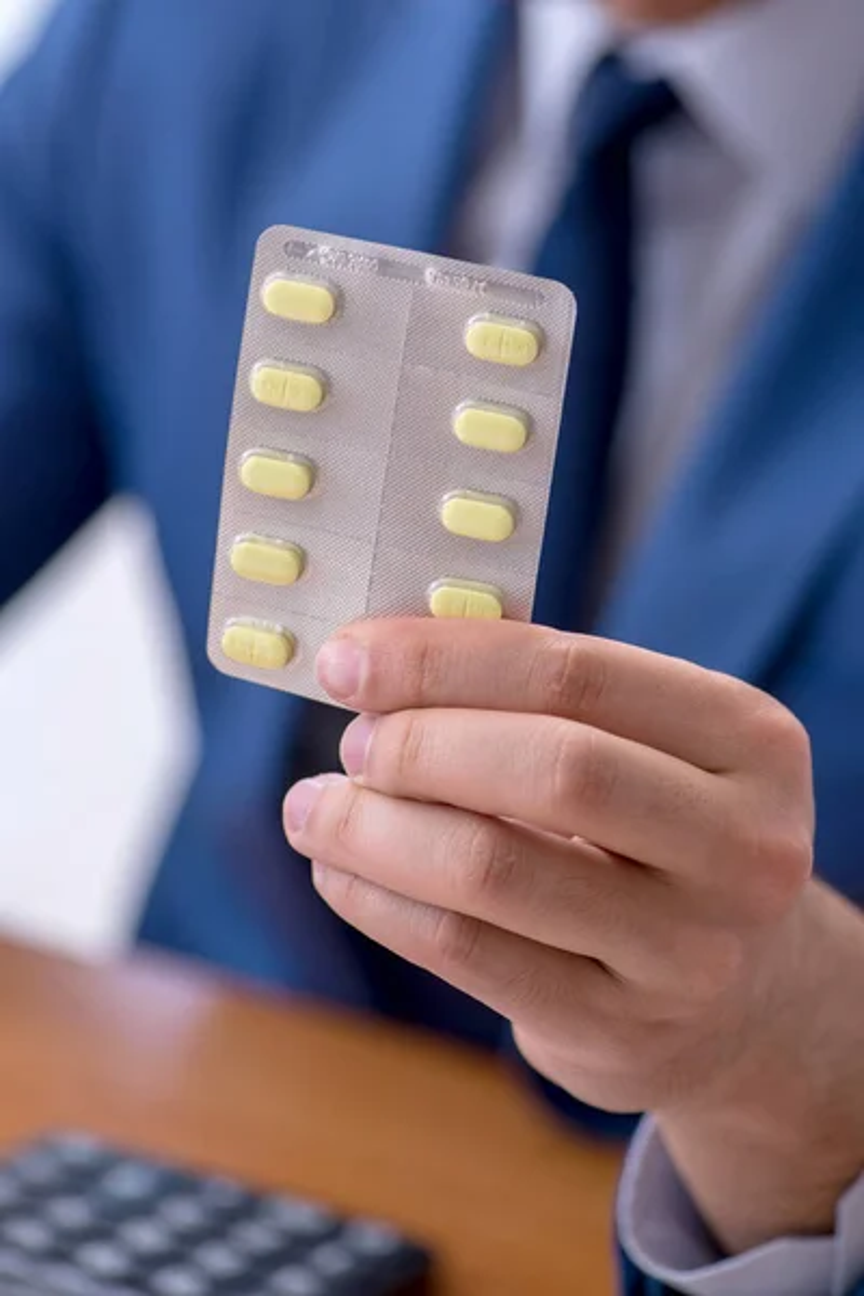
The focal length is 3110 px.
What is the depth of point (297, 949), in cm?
104.1
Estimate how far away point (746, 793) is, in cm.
64.2
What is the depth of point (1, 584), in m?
1.15
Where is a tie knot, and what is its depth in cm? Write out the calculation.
Position in the image: (621, 109)
Edges: (577, 137), (664, 81)
Size in pixels = √((664 - 577)² + (137 - 81)²) = 103 px
Real size ≈ 3.3 cm
Distance = focal length · real size / size in pixels = 3110 · 3.3 / 103 = 99.6 cm
